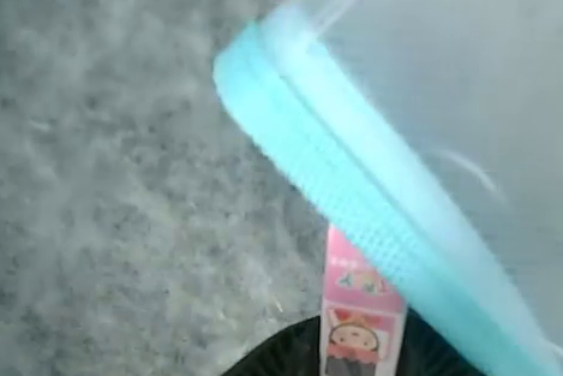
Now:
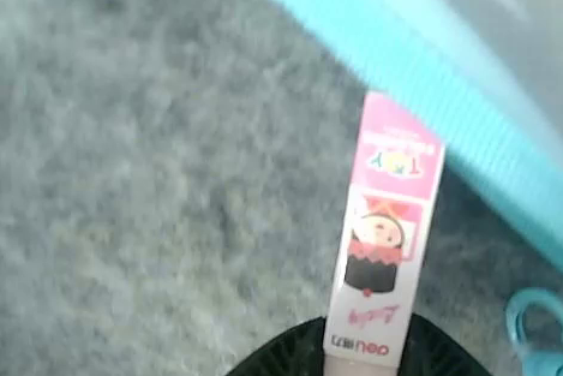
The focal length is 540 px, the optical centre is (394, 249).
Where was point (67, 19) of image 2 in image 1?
out of view
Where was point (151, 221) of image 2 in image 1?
[207, 155]
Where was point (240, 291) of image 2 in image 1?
[294, 244]
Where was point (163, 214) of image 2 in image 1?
[222, 148]
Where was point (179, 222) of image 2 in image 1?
[238, 160]
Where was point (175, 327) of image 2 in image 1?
[217, 273]
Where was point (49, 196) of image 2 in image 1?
[92, 109]
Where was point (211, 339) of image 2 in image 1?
[254, 291]
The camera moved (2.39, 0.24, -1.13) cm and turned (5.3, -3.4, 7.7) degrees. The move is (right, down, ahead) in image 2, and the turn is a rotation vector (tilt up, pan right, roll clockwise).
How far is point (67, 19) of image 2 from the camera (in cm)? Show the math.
In image 1: out of view, so can't triangulate
Estimated depth ≈ 12.0 cm
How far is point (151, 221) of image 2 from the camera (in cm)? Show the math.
In image 1: (207, 155)
Lens distortion: small
Without the rotation = (207, 155) rotated by (-5.3, 3.4, -7.7) degrees = (236, 230)
Parallax in x = 236 − 151 = 85 px
Pixels from centre = 236 − 394 = -158 px
Depth = (focal length × move right − pixels from centre × move ahead) / parallax = (540 × 2.39 − (-158) × (-1.13)) / 85 = (1290.6 − 178.54) / 85 = 1112.06 / 85 = 13.1 cm
